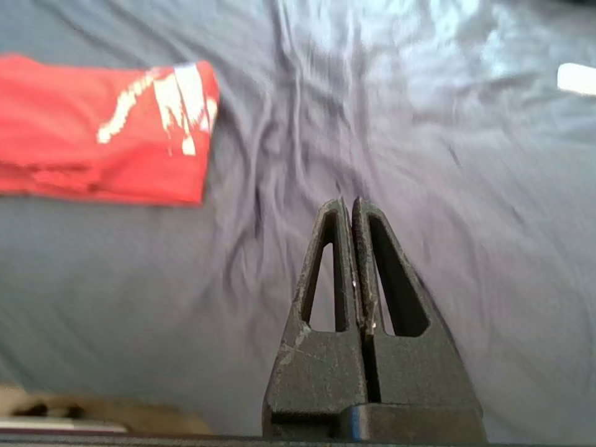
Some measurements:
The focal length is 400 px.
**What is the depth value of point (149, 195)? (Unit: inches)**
Maybe 14.0 in.

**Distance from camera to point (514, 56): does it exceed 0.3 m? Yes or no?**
Yes.

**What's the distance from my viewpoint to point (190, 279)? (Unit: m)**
0.339 m from the camera.

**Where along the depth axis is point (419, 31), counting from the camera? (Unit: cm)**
I'd estimate 65.1 cm.

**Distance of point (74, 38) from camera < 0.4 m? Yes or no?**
No.

